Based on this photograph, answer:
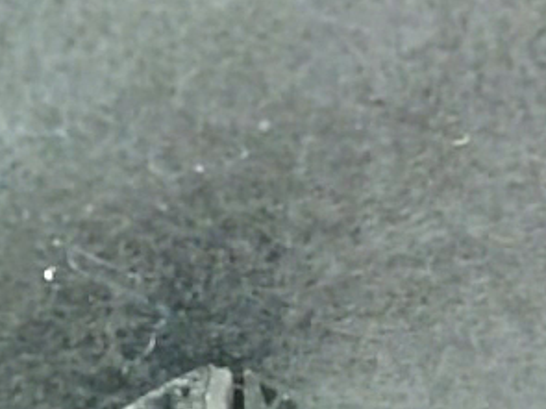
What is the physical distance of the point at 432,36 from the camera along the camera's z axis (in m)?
0.150

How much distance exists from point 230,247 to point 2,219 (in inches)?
1.53

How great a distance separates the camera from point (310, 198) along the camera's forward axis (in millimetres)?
148

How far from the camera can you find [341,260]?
14.8 centimetres

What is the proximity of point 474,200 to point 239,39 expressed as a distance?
50mm

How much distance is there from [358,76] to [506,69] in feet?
0.085

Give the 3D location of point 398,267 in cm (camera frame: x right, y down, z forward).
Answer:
(2.2, 1.1, 14.8)

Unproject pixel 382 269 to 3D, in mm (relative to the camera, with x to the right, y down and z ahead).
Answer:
(19, 11, 148)

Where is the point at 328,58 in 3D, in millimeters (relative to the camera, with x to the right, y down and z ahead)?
(10, -25, 149)

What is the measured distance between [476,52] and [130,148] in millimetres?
62

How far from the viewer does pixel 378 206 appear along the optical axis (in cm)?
14.9

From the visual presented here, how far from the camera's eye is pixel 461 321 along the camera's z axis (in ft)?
0.482

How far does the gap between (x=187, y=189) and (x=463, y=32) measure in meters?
0.055

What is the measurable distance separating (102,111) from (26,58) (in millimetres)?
16

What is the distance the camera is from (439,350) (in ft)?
0.480

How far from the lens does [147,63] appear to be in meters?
0.146

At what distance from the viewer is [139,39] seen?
146mm

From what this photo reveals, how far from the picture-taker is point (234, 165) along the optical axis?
0.147 m
